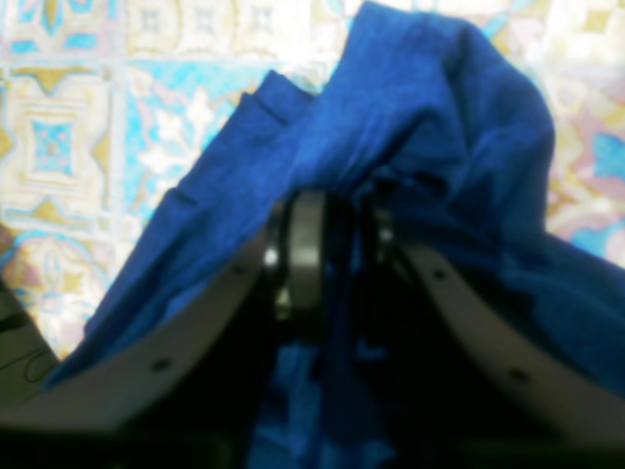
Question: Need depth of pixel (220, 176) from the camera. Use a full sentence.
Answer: The depth of pixel (220, 176) is 143 mm.

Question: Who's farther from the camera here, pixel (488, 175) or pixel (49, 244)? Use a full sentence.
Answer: For pixel (488, 175) versus pixel (49, 244), the deeper object is pixel (49, 244).

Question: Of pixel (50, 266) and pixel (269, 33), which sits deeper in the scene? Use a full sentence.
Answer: Ranking pixel (50, 266) and pixel (269, 33) by depth, the farther comes out as pixel (50, 266).

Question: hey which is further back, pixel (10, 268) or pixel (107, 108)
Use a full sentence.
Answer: In terms of distance to the camera, between pixel (10, 268) and pixel (107, 108) the larger belongs to pixel (10, 268).

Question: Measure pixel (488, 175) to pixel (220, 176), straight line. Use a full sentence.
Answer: The estimated distance from pixel (220, 176) to pixel (488, 175) is 96 mm.

